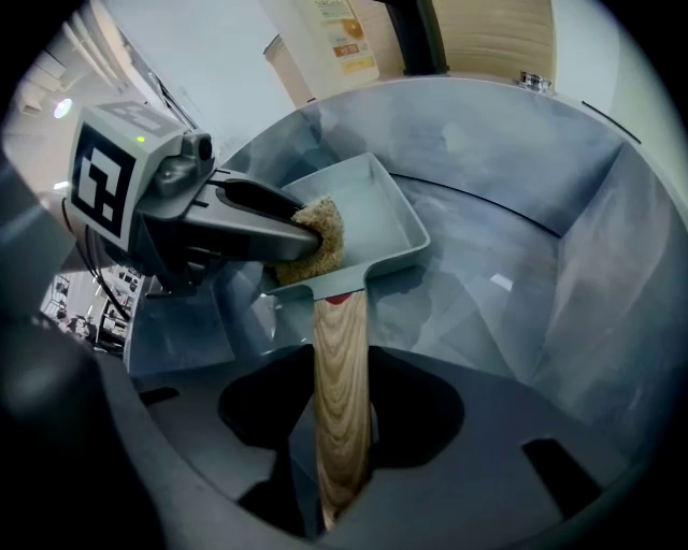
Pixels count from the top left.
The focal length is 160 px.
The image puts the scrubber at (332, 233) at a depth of 0.136 meters.
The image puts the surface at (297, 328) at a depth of 0.158 meters.
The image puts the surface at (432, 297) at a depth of 0.130 meters.
